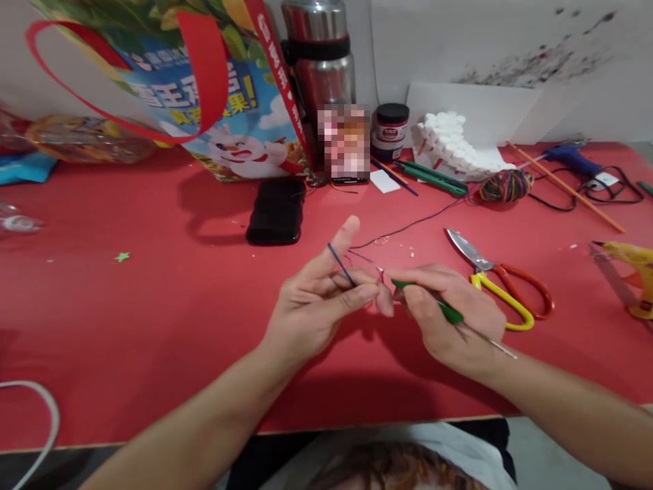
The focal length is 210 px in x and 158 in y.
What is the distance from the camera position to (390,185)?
1.256 ft

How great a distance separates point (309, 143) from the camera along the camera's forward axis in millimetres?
372

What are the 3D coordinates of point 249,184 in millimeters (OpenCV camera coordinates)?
(-138, -150, 440)

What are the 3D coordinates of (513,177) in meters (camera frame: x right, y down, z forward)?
(0.285, -0.139, 0.277)

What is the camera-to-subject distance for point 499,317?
0.126 meters

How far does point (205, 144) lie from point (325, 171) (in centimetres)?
16.5

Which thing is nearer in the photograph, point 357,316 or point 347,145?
point 357,316

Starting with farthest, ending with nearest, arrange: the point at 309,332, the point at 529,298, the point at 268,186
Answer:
the point at 268,186, the point at 529,298, the point at 309,332

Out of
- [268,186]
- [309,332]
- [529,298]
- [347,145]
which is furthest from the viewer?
[268,186]

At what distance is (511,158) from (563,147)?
102 millimetres

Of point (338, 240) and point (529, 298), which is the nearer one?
point (338, 240)

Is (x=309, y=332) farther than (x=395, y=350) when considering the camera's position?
No

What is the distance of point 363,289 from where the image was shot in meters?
0.171

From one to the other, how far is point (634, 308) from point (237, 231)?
0.597 meters

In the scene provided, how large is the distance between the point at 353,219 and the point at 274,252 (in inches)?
8.41

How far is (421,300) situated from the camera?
0.463 ft

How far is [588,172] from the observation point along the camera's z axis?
1.012ft

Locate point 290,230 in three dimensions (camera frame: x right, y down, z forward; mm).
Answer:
(-54, -29, 359)

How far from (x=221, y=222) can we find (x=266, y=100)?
24.1cm

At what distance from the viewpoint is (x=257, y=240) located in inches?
14.34

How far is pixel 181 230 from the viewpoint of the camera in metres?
0.408

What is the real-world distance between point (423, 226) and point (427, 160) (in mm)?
199

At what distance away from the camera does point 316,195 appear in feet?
1.310
